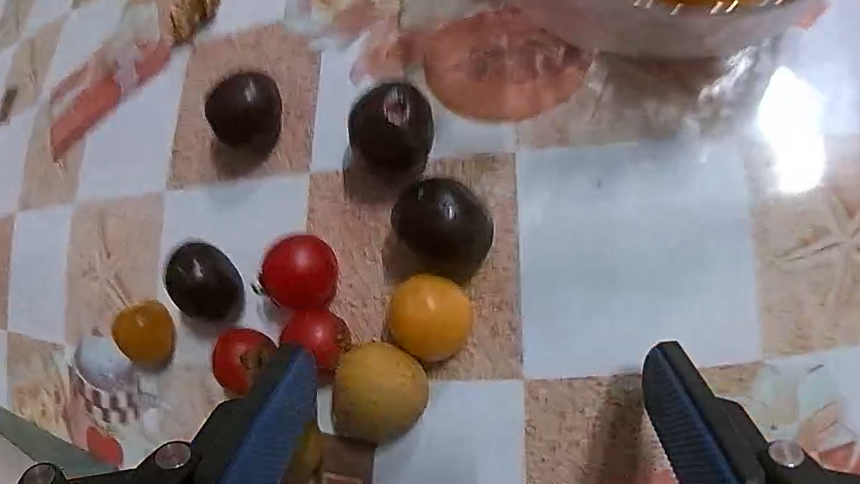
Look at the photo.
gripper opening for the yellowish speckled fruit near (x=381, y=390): 0.02m
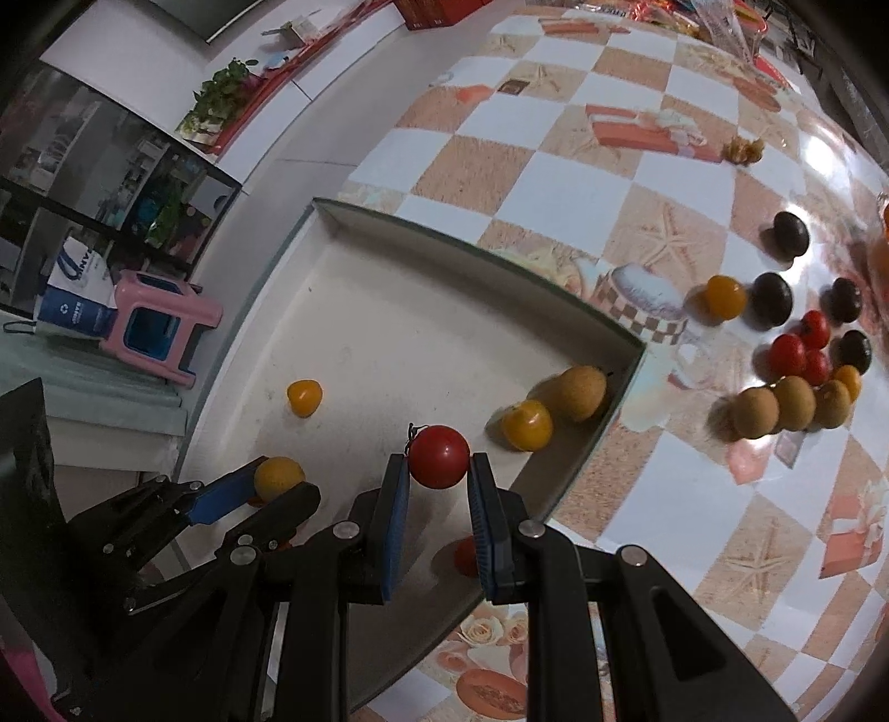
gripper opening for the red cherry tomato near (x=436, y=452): 0.02m
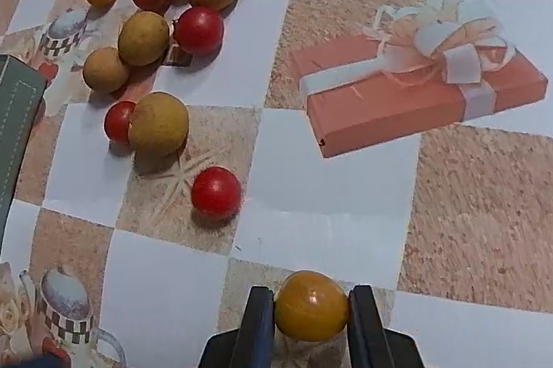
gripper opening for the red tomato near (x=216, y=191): 0.02m
